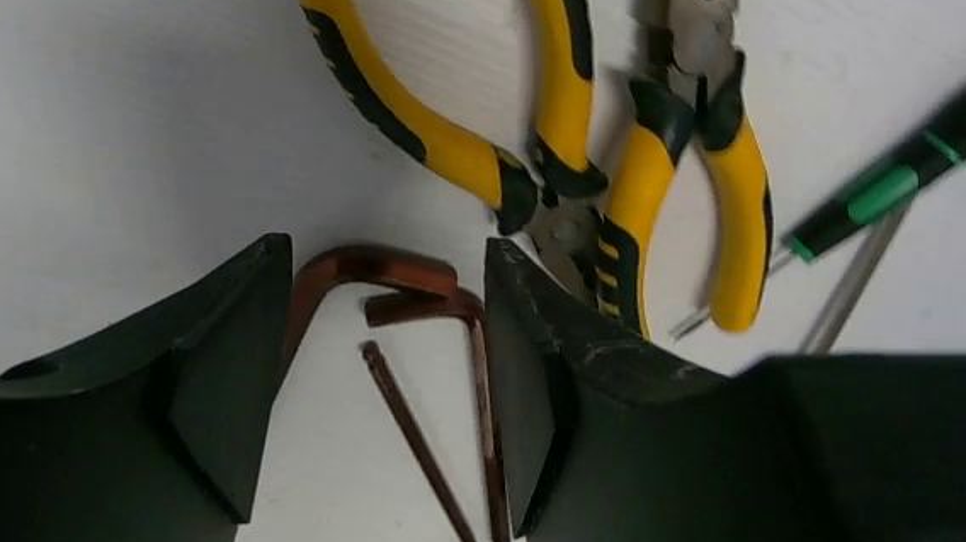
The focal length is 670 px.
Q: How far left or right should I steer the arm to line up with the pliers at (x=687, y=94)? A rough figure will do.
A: 0.08 metres right
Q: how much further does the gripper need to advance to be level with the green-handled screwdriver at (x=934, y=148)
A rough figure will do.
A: 0.05 metres
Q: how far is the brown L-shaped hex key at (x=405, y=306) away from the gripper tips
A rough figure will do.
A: 0.07 metres
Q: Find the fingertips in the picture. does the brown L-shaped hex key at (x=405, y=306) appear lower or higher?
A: lower
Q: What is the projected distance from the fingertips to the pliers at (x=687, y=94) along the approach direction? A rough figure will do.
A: 0.04 metres
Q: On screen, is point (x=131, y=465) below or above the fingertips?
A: below
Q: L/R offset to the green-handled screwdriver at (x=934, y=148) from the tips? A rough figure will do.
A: 0.16 metres right
